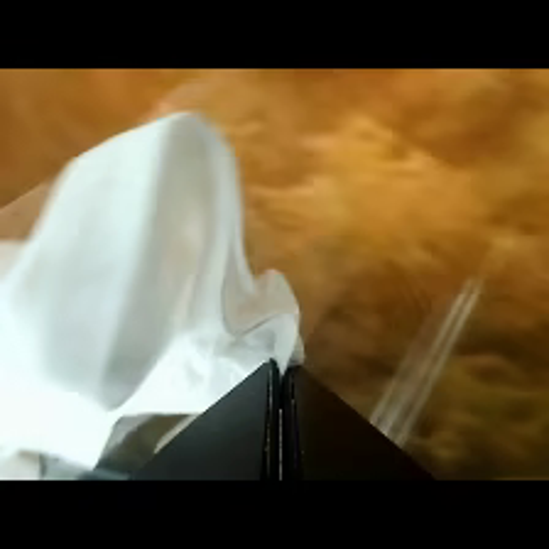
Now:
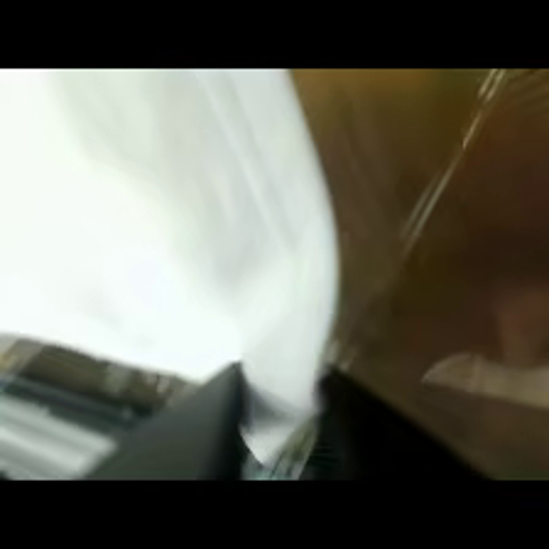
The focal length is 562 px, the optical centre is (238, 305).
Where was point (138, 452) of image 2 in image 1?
on the gripper
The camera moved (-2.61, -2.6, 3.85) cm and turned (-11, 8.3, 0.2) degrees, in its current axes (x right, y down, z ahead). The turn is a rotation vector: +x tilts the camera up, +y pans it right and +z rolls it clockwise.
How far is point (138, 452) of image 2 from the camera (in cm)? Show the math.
Match in image 1: it moves with the camera, so can't triangulate
Depth ≈ 11.3 cm
